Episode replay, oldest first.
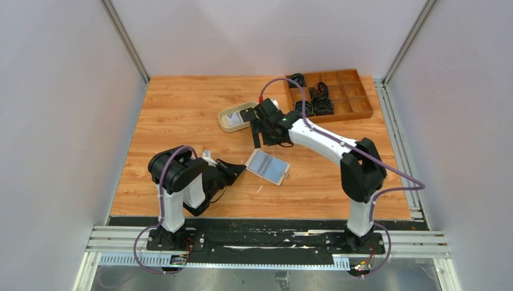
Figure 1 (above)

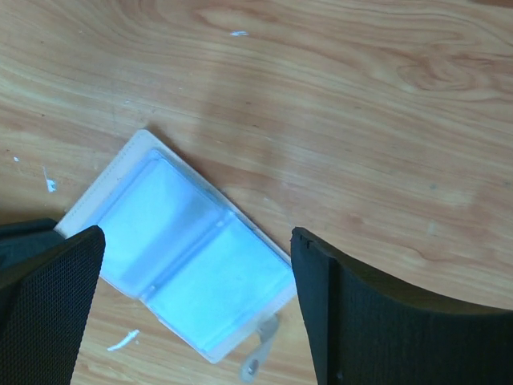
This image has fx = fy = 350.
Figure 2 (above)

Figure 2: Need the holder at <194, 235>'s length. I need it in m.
0.177 m
